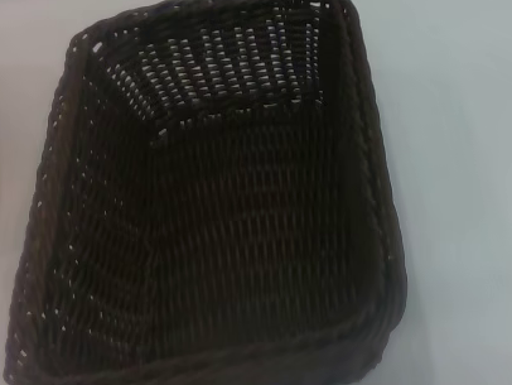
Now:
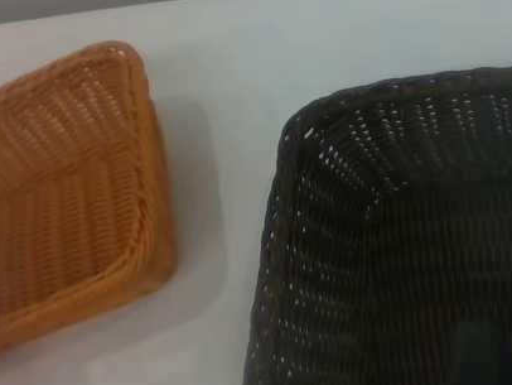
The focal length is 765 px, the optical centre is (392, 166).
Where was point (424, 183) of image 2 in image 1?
[207, 115]
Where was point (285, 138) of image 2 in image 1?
[73, 49]
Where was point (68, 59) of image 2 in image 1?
out of view
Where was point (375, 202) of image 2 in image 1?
[159, 133]
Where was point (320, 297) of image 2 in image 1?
[108, 186]
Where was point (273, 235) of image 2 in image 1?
[60, 115]
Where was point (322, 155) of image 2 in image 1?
[109, 70]
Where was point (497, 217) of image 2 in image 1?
[276, 133]
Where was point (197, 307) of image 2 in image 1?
out of view
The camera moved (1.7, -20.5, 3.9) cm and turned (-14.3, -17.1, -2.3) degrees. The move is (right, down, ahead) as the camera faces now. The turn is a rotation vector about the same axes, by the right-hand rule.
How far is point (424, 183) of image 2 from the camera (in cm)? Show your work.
Same point in image 1: (207, 115)
Lens distortion: small
Corrected for the turn = (207, 115) rotated by (14.3, 17.1, 2.3) degrees = (443, -85)
Disparity in y = -85 - 183 = -268 px
Pixels from centre = -85 - 166 = -251 px
Depth = (focal length * move down - pixels from centre * move ahead) / disparity = (765 * (-20.5) - (-251) * 3.9) / (-268) = (-15682.5 - (-978.9)) / (-268) = -14703.6 / (-268) = 54.9 cm
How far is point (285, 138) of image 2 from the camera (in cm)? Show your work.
Same point in image 1: (73, 49)
Lens distortion: small
Corrected for the turn = (73, 49) rotated by (14.3, 17.1, 2.3) degrees = (314, -151)
Disparity in y = -151 - 138 = -289 px
Pixels from centre = -151 - 166 = -317 px
Depth = (focal length * move down - pixels from centre * move ahead) / disparity = (765 * (-20.5) - (-317) * 3.9) / (-289) = (-15682.5 - (-1236.3)) / (-289) = -14446.2 / (-289) = 50.0 cm
